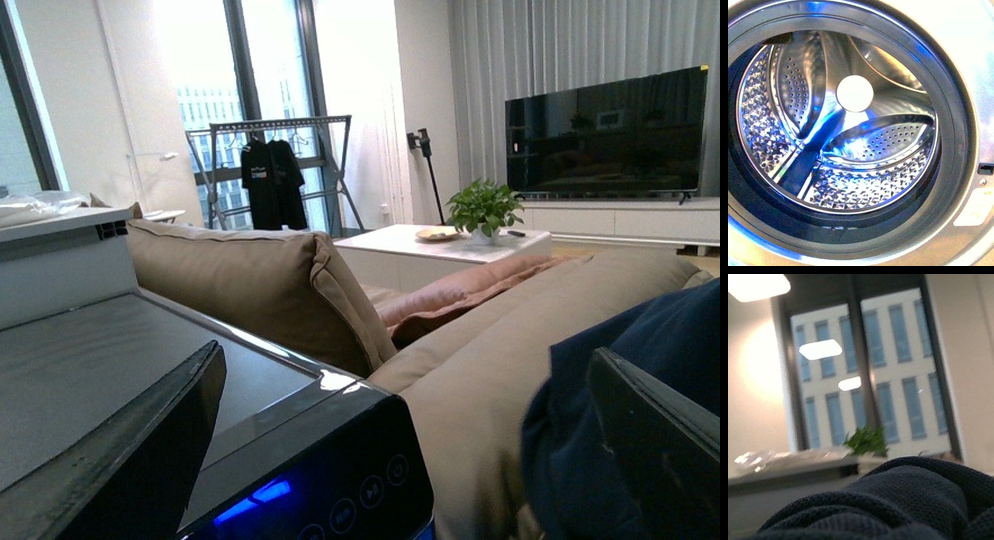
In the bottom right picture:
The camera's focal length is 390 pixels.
Query: The surface at [955, 496] or the surface at [780, 461], which one's closer? Use a full sentence.
Result: Between the surface at [780, 461] and the surface at [955, 496], the one that comes first in depth is the surface at [955, 496].
Query: how far away is the surface at [852, 507] from the camera in this shot
Roughly is fine. Use a full sentence.
Result: The distance from the camera to the surface at [852, 507] is 0.07 metres.
Query: Not the pixel distance, the real one: how far is the surface at [836, 498] from the surface at [965, 515]? Roughly is fine. Use a full sentence.
Result: The Euclidean distance from the surface at [836, 498] to the surface at [965, 515] measures 0.03 metres.
Query: The surface at [804, 524] and the surface at [938, 522]: distance? Roughly is fine. Use a full sentence.
Result: The segment joining the surface at [804, 524] and the surface at [938, 522] has a length of 0.03 metres.
Query: Please tell me the depth of the surface at [836, 498] as seen from the camera. Roughly is fine. Use a full sentence.
Result: The estimated depth of the surface at [836, 498] from the camera is 0.08 metres.
